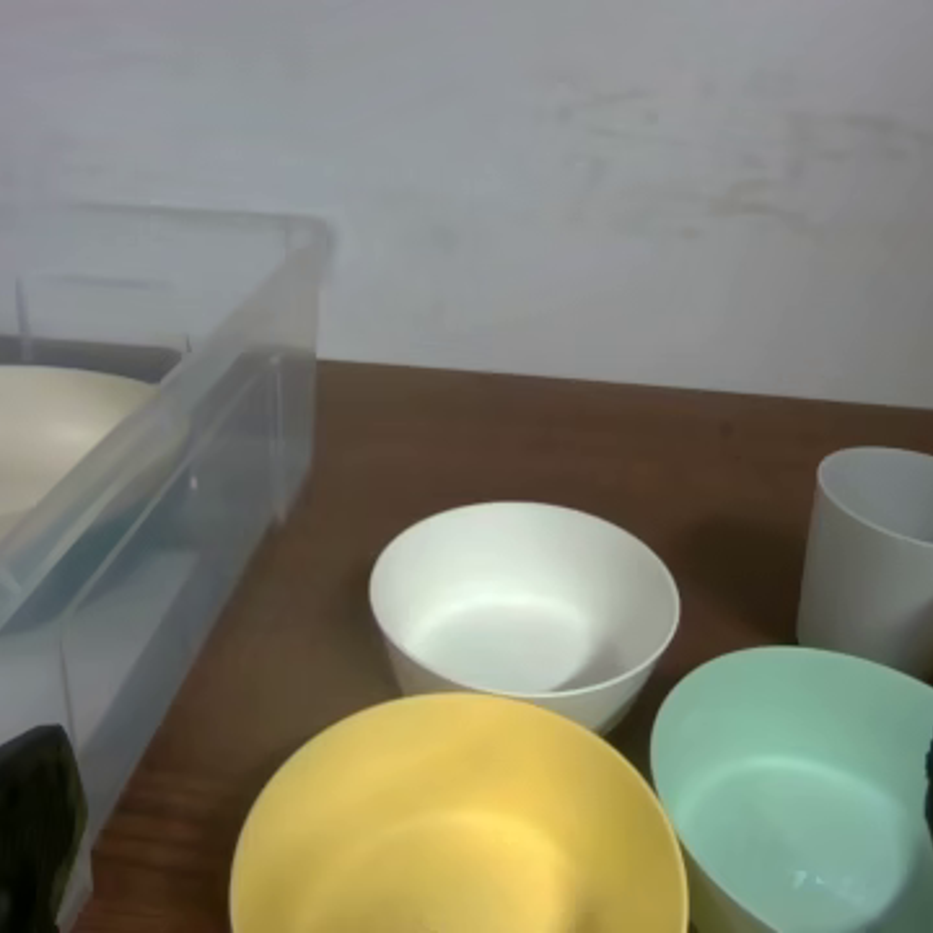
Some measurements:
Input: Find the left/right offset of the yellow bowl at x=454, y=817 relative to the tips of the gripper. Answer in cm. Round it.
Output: Close to 1 centimetre left.
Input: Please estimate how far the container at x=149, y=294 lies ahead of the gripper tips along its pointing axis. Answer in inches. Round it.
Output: About 15 inches, forward only.
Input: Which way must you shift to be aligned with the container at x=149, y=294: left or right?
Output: The container at x=149, y=294? left.
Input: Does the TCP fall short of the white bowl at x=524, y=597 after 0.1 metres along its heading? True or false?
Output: true
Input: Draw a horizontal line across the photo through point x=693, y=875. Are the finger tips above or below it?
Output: In the photo, the finger tips are above point x=693, y=875.
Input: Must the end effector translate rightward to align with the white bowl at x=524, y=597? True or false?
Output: true
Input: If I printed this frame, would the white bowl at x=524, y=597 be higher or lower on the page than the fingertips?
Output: The white bowl at x=524, y=597 is higher in the frame.
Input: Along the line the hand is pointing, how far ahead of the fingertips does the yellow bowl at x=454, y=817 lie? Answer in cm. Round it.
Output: The yellow bowl at x=454, y=817 is 13 centimetres ahead.
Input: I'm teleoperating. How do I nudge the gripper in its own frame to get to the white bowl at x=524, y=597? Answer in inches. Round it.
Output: The gripper should go 1 inch to the right, 6 inches down and 10 inches forward.
